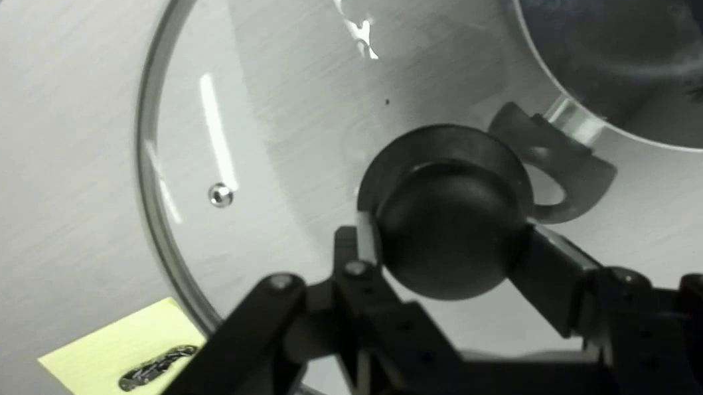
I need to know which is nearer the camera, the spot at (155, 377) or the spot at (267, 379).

the spot at (267, 379)

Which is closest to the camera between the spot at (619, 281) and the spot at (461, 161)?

the spot at (619, 281)

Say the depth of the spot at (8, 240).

55.5 cm

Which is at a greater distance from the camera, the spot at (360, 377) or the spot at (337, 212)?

the spot at (337, 212)

